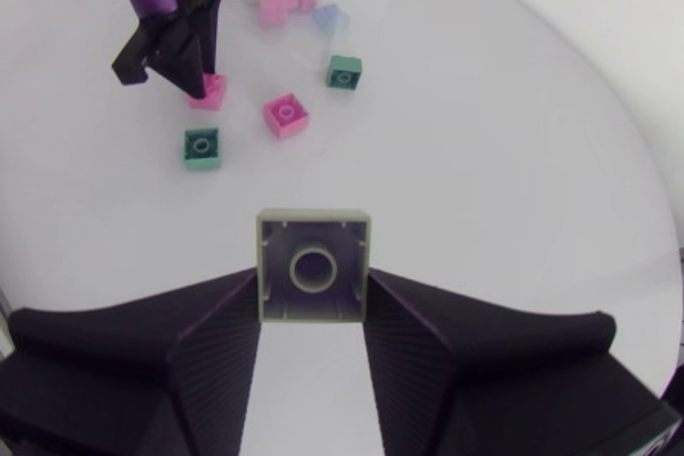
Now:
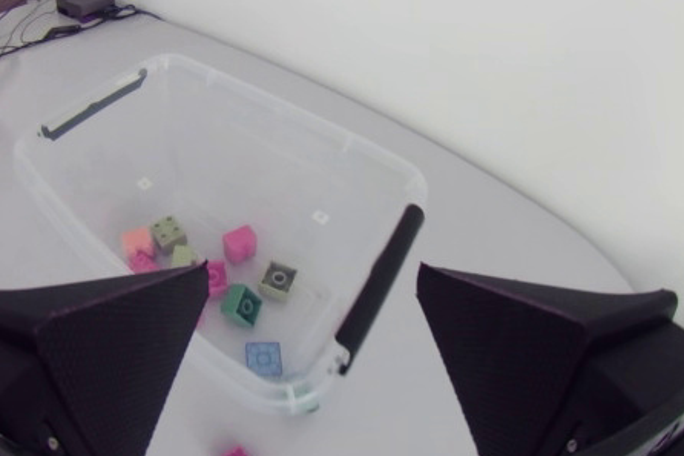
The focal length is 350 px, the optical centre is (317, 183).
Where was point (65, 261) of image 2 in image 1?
out of view
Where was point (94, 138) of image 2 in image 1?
out of view
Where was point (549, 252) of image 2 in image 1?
[561, 62]
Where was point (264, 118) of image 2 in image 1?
out of view
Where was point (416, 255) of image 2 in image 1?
[444, 18]
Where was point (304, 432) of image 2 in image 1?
[345, 104]
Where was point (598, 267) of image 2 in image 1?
[607, 97]
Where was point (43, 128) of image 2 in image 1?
out of view
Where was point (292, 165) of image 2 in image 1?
out of view
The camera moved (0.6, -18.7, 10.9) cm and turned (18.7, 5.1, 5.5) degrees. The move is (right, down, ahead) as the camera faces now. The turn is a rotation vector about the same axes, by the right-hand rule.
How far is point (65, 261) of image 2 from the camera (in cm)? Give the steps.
In image 1: out of view, so can't triangulate
Depth by eye ≈ 31.7 cm
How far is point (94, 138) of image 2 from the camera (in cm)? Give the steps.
In image 1: out of view, so can't triangulate
Depth by eye ≈ 28.2 cm
